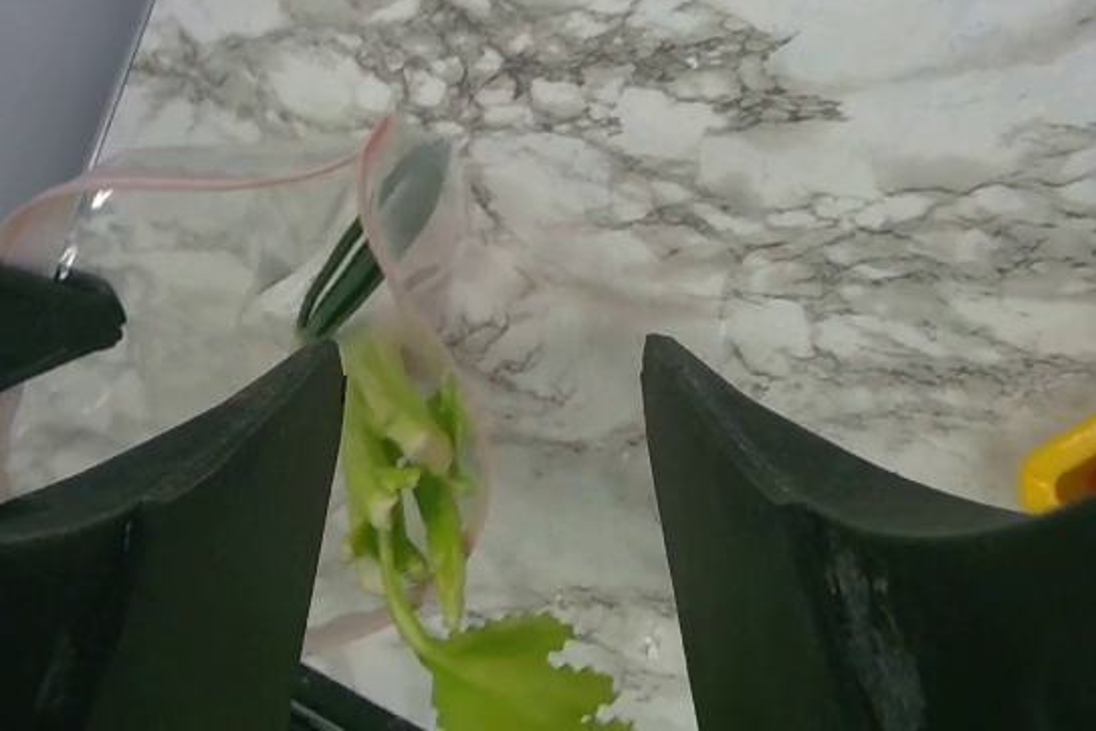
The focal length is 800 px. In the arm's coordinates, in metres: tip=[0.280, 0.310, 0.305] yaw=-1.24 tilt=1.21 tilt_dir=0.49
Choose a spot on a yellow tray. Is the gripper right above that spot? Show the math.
Yellow tray: pixel (1056, 469)
Where the gripper would land: (732, 445)
Offset right in the picture ≈ 0.128 m
Offset up in the picture ≈ -0.016 m
Picture right, in the arm's axes = (cos(yaw), sin(yaw)) = (cos(-1.24), sin(-1.24)) = (0.325, -0.946)
Picture up, in the arm's axes = (-sin(yaw), cos(yaw)) = (0.946, 0.325)
Move = offset right * picture right + offset up * picture up = 0.128 * (0.325, -0.946) + (-0.016) * (0.946, 0.325) = (0.026, -0.126) m
New position = tip + move = (0.280, 0.310) + (0.026, -0.126) = (0.306, 0.184) m
Length of the move = sqrt(0.026^2 + (-0.126)^2) = 0.129 m
Lined up (within 0.02 m)? 0.129 >= 0.02, so no
